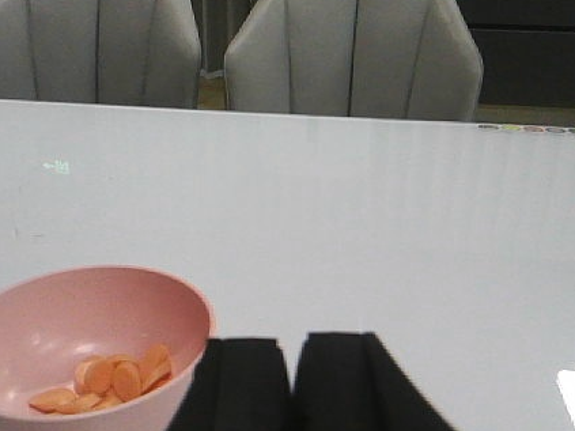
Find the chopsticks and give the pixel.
No chopsticks in view, so I can't say.
Where in the image do you see a pink bowl, and how far from the camera (in cm)?
(76, 362), 40.3 cm
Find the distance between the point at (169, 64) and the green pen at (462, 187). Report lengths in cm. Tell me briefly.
I don't see any green pen in this image.
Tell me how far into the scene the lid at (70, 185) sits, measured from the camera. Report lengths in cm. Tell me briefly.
No lid in view, so I can't say.
